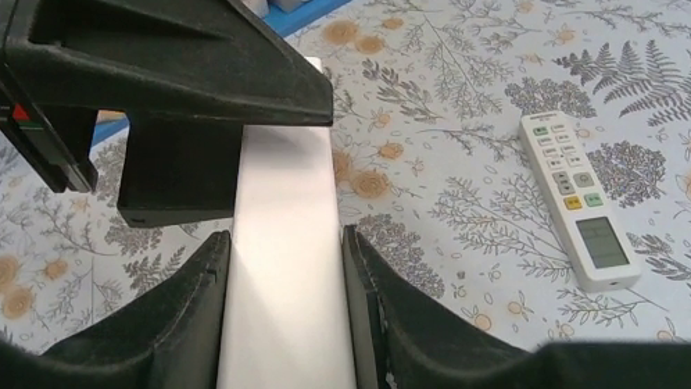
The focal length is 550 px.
The estimated width of the long white remote control is 3.8 cm.
The long white remote control lies at roughly 36.4 cm from the camera.
